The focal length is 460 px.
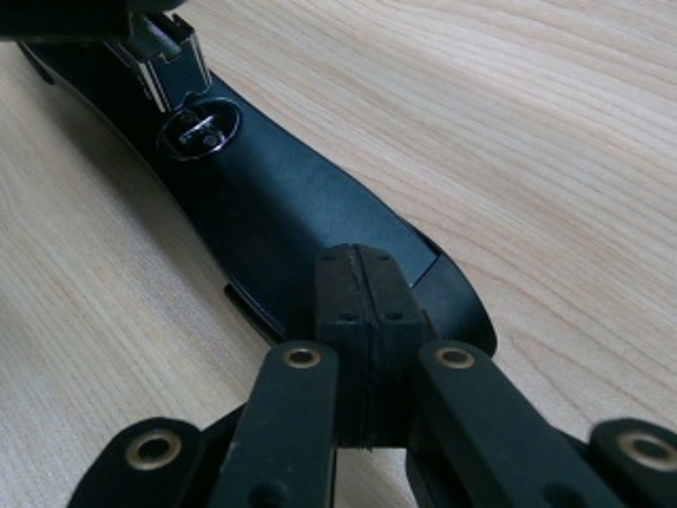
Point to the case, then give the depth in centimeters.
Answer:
[288,212], 12.8 centimeters

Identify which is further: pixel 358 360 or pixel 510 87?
pixel 510 87

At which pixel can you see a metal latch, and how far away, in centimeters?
(172,58), 12.0 centimeters

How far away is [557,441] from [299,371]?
2.7 cm

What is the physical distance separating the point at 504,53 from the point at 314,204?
0.347 ft

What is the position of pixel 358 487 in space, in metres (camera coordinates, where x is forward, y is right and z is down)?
(0.107, 0.005, 0.055)

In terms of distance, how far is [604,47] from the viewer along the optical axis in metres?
0.18

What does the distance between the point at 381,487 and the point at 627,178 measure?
11.9cm

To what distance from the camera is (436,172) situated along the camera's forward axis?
5.99 inches

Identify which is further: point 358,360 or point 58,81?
point 58,81

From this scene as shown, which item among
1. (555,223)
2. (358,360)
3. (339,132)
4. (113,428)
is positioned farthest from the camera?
(339,132)

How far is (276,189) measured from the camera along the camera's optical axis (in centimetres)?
13.2

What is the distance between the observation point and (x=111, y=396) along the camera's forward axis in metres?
0.12

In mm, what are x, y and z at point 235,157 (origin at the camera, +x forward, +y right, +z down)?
(139, -32, -29)

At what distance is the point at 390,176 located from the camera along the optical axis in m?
0.15

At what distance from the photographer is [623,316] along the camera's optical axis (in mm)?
126

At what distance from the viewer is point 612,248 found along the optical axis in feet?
0.45

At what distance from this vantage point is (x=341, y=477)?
108 mm
